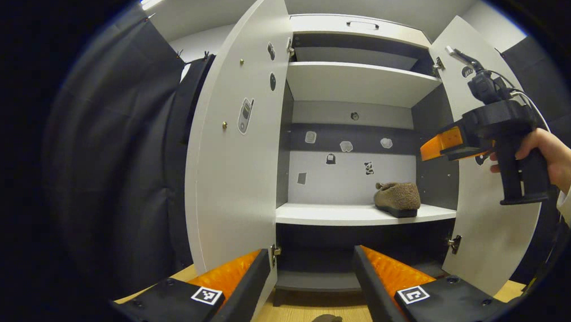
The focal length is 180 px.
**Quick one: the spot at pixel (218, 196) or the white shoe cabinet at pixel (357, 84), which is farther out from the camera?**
the white shoe cabinet at pixel (357, 84)

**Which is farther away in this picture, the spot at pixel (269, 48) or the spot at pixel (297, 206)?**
the spot at pixel (297, 206)

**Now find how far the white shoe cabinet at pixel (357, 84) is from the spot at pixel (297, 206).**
58.0 cm

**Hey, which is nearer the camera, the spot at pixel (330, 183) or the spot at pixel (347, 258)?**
the spot at pixel (347, 258)

